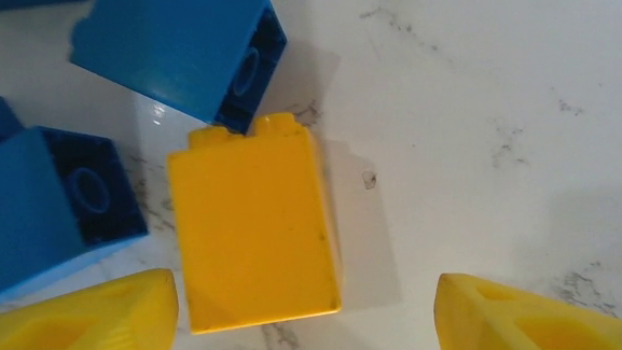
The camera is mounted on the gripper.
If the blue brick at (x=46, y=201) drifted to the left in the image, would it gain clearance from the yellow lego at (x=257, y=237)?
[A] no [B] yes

B

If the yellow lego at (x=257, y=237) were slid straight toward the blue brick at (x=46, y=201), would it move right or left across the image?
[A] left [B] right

A

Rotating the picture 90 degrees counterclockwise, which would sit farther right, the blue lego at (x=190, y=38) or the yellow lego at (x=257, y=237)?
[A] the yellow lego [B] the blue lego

A

